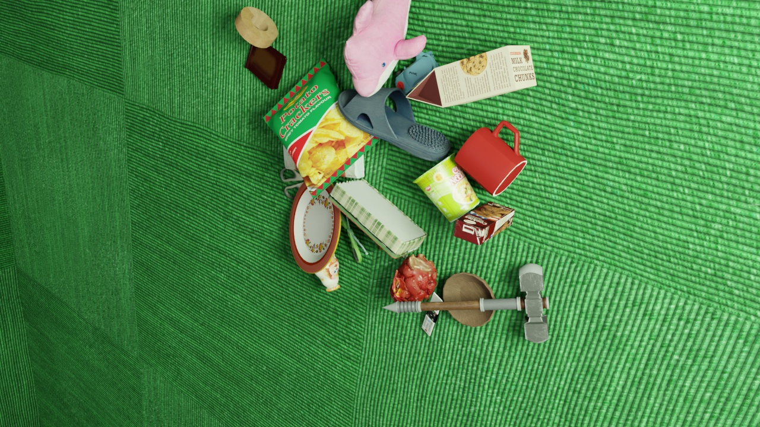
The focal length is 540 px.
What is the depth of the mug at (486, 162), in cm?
97.9
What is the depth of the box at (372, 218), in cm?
114.9
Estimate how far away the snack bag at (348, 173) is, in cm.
125.1
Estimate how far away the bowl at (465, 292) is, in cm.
111.2
